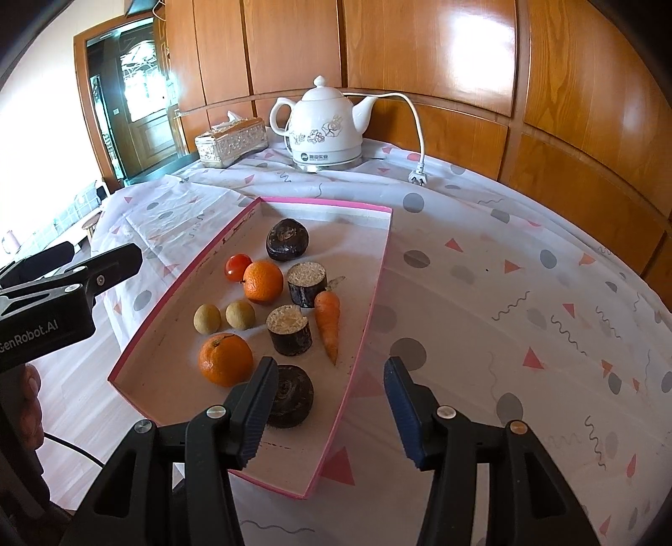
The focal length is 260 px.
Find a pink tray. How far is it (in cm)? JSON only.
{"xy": [157, 374], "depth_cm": 18.7}
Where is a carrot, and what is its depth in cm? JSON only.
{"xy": [327, 305], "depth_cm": 20.8}
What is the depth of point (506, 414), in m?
0.155
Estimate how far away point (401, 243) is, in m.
0.295
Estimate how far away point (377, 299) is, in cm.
23.9
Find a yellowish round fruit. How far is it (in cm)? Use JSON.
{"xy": [241, 317], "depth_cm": 20.6}
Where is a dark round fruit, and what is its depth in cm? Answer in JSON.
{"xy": [288, 237], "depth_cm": 26.8}
